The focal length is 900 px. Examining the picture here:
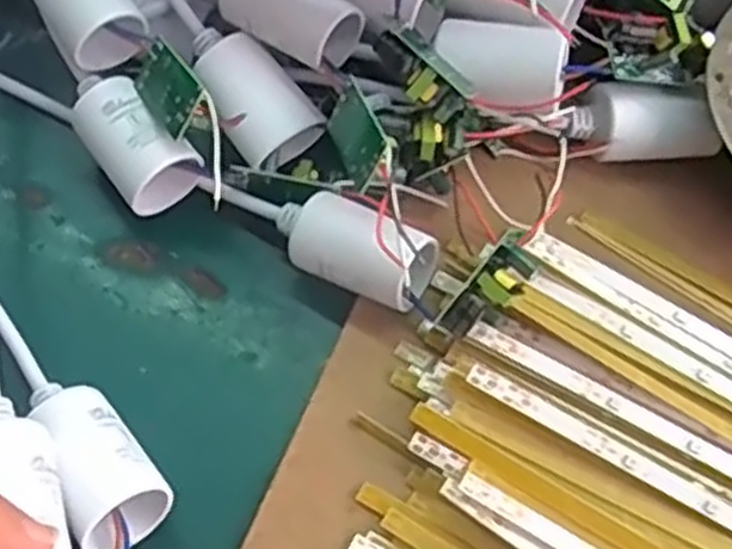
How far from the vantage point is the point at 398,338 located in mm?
299

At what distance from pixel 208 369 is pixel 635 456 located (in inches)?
5.27

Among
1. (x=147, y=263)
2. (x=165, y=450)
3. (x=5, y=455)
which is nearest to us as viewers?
(x=5, y=455)

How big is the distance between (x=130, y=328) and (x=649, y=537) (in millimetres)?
173

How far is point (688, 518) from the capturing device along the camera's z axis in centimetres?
26.3

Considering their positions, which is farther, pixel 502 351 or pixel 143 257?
pixel 143 257

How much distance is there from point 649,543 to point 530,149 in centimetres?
14.6

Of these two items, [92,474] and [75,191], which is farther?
[75,191]

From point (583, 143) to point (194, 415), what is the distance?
166mm

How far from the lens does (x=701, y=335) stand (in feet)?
0.936

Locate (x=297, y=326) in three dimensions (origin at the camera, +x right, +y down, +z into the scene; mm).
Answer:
(-23, 18, 304)

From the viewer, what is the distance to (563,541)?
25.7 centimetres

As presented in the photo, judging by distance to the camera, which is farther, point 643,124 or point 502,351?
point 643,124

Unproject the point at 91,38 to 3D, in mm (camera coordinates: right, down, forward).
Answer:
(-95, -82, 307)

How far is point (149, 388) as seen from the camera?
0.947 feet

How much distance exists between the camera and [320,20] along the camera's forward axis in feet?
0.939

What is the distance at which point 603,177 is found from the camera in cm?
33.0

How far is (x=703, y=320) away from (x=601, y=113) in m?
0.081

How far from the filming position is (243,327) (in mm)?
301

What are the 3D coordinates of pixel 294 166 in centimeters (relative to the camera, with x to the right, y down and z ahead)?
(-2.5, -3.8, 31.7)

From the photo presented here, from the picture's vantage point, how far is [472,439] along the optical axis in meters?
0.271

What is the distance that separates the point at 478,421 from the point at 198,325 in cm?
9.7

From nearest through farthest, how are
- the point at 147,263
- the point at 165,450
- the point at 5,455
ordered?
the point at 5,455 < the point at 165,450 < the point at 147,263
